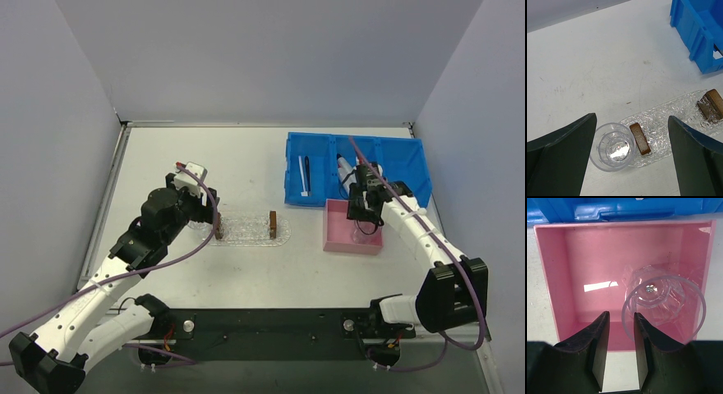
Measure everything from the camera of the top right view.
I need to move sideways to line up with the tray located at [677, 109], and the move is 101mm to the right.
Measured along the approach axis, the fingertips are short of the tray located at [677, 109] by 150mm.
